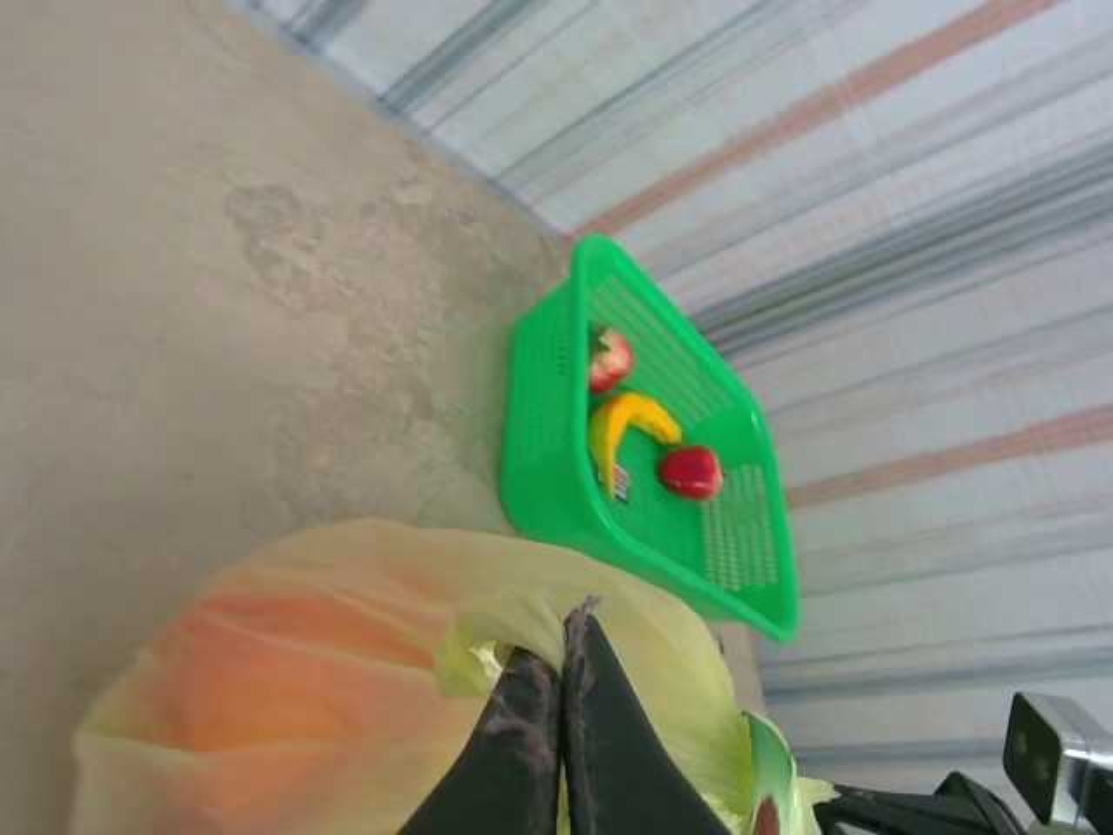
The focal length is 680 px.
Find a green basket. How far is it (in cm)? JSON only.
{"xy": [720, 552], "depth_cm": 70.5}
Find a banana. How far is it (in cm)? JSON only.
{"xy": [628, 409], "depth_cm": 62.2}
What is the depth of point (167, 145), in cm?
35.8
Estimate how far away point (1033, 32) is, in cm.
56.8
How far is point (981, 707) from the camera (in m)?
0.695
